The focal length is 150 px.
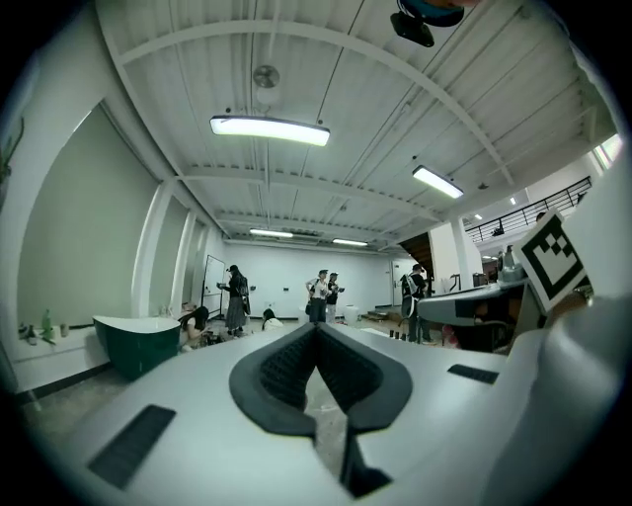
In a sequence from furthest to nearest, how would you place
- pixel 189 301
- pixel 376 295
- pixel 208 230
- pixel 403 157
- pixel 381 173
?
1. pixel 376 295
2. pixel 208 230
3. pixel 189 301
4. pixel 381 173
5. pixel 403 157

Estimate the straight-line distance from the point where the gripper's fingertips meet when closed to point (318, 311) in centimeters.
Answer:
373.8

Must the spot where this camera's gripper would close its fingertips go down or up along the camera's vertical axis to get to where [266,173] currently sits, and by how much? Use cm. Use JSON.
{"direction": "up", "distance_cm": 121.6}

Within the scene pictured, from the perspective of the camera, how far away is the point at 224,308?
438.2 centimetres

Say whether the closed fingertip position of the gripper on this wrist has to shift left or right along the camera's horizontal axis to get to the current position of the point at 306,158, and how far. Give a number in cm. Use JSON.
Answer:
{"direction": "left", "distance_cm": 16.1}

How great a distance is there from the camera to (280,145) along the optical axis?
1797 mm

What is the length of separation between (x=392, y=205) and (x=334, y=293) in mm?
2712

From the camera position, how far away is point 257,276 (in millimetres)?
4964

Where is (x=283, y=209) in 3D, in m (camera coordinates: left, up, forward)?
(0.818, 1.070, 3.593)

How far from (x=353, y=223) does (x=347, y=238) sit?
0.805m

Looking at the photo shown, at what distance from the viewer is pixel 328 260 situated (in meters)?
5.700

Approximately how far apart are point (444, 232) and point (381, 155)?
3.417 m

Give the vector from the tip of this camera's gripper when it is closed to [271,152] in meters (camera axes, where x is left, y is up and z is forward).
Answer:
(0.678, 1.513, 1.797)

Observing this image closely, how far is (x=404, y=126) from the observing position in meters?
1.364

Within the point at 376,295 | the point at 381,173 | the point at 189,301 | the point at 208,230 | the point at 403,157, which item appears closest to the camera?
the point at 403,157

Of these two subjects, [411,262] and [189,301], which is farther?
[411,262]

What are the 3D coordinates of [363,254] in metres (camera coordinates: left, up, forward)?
(-1.978, -0.111, 6.085)

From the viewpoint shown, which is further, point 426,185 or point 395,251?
point 395,251

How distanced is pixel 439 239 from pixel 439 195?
178.5 cm

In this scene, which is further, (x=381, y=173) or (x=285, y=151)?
(x=381, y=173)

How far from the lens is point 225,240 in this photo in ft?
14.927

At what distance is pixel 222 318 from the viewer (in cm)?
415.0

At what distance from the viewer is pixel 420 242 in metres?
4.847

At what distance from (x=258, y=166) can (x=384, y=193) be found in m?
2.447

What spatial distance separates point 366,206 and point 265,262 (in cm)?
377.9

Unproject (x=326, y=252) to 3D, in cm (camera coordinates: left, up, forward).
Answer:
(-37.3, -2.5, 573.1)

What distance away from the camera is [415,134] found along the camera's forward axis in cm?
143.1
